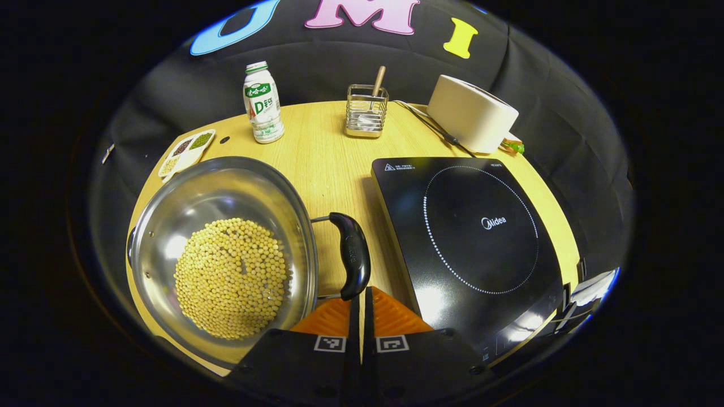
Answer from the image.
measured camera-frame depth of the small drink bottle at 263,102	23.5 cm
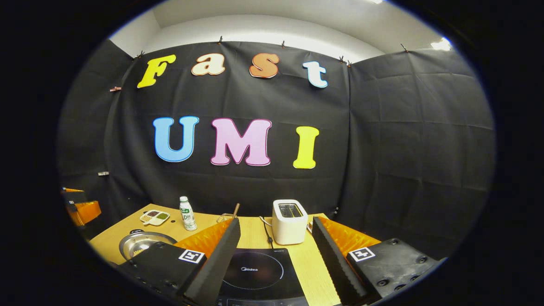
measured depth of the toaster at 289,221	50.1 cm
